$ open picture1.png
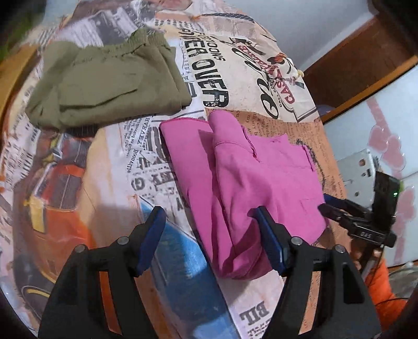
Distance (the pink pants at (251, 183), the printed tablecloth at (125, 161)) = 14 cm
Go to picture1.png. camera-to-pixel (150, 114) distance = 20 cm
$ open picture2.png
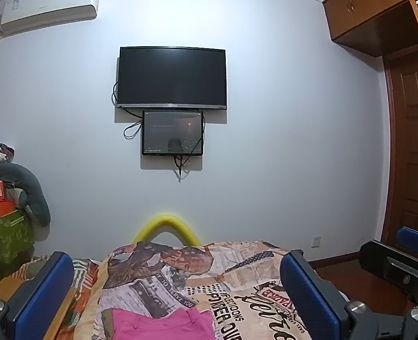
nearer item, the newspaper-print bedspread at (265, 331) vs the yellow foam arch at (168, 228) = the newspaper-print bedspread
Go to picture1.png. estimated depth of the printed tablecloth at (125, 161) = 16 cm
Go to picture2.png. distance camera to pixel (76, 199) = 155 cm
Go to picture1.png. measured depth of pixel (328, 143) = 37 cm
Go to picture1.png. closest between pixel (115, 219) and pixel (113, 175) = pixel (115, 219)
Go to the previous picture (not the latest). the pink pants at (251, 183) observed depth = 12 cm
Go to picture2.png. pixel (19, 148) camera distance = 143 cm
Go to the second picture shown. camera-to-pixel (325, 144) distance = 194 cm
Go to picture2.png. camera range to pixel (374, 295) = 147 cm
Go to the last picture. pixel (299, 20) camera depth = 183 cm
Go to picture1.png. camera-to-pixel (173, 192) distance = 15 cm
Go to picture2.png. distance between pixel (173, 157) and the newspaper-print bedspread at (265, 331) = 132 cm
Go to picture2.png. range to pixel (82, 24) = 148 cm
